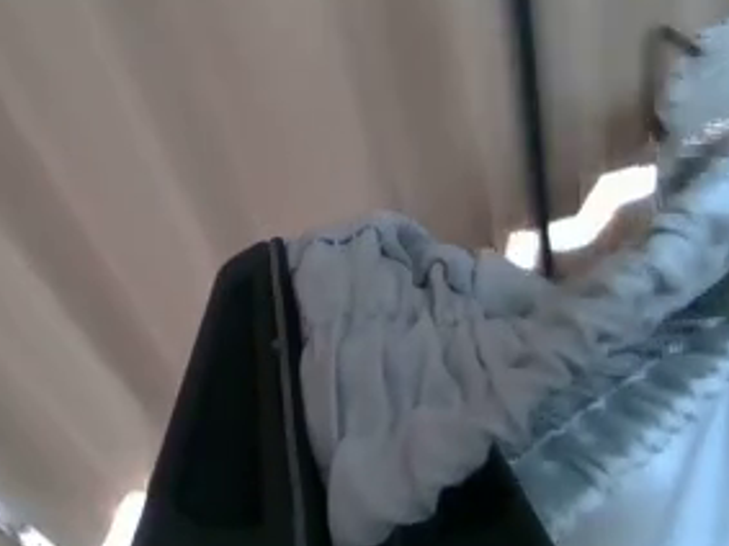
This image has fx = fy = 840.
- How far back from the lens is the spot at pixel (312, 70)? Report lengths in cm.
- That's 91.8cm.
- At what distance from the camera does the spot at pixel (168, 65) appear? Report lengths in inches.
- I'd estimate 32.1in.
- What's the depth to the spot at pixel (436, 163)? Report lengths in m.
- 1.090m, roughly.
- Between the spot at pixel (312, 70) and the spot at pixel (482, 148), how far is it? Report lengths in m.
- Looks like 0.291m.
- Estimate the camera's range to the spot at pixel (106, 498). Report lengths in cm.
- Around 106.4cm.
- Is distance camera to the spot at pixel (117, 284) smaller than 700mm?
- No
